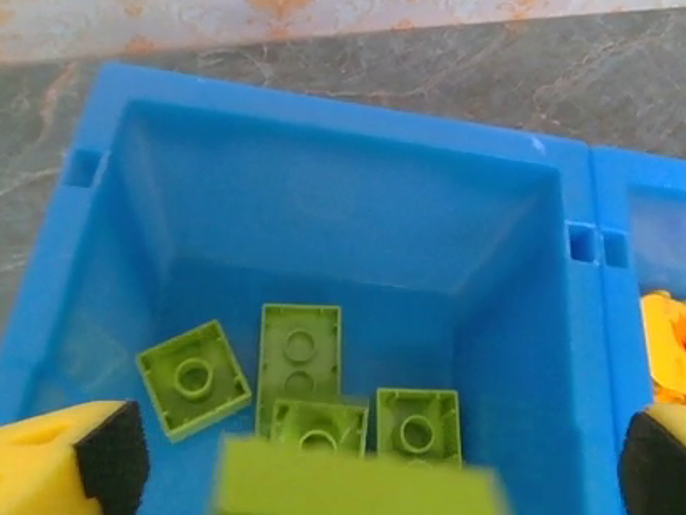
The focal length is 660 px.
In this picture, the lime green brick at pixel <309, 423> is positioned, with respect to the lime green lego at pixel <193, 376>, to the right.
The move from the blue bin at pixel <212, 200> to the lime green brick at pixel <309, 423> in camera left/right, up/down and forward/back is 3.4 centimetres to the right, 8.2 centimetres down and 0.6 centimetres forward.
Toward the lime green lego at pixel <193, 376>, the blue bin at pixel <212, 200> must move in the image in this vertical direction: down.
